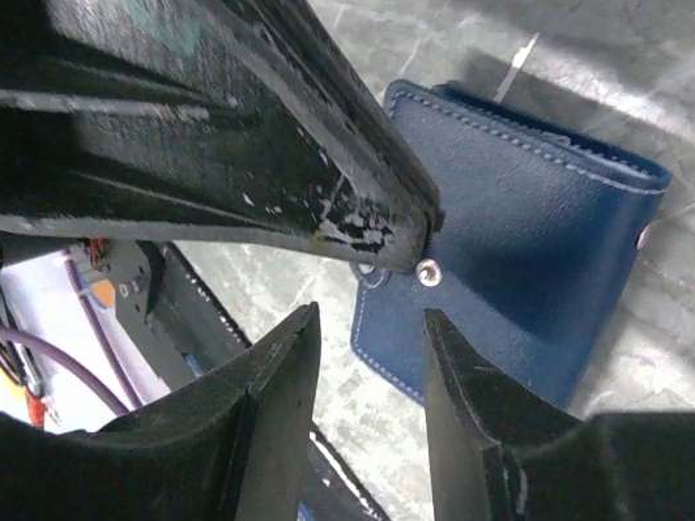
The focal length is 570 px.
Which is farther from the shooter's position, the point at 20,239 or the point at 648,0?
the point at 20,239

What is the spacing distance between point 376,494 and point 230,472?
0.23 m

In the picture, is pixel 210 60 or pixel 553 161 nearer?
pixel 210 60

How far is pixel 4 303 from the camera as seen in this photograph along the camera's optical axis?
0.76 metres

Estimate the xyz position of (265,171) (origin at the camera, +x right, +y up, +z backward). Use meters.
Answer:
(-0.013, 0.015, -0.095)

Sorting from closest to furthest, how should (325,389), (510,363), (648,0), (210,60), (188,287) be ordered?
(210,60)
(648,0)
(510,363)
(325,389)
(188,287)

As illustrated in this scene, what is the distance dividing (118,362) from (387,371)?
1.143 feet

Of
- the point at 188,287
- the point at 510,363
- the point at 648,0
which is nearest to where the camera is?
the point at 648,0

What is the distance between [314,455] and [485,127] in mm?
220

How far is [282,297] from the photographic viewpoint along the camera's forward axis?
0.28m

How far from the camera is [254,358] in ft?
0.35

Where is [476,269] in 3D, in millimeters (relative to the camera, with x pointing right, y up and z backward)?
(37, -3, -160)

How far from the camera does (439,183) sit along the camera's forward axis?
0.16 m

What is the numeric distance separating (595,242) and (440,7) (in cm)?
8.1

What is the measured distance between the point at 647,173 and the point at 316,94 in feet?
0.30

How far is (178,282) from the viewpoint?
1.171 ft

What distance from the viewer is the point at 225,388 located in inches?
3.59

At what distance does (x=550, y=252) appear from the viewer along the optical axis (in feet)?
0.47

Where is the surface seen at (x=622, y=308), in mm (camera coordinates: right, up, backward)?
(76, -13, -150)

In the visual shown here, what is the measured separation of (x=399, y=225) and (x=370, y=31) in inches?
4.41

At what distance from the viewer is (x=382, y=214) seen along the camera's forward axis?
3.69 inches

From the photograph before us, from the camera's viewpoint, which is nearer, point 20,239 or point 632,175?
point 632,175

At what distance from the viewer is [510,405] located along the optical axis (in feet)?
0.26
